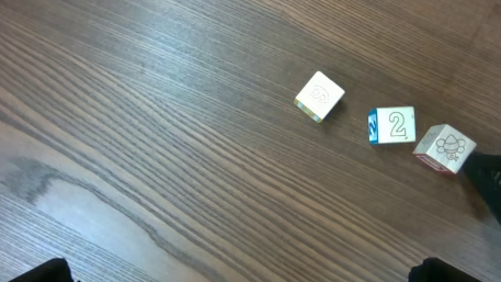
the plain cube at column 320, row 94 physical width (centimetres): 2.8
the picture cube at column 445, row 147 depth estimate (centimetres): 28.7
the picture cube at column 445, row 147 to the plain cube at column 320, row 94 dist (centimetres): 11.0
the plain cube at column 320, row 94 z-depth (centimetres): 29.6
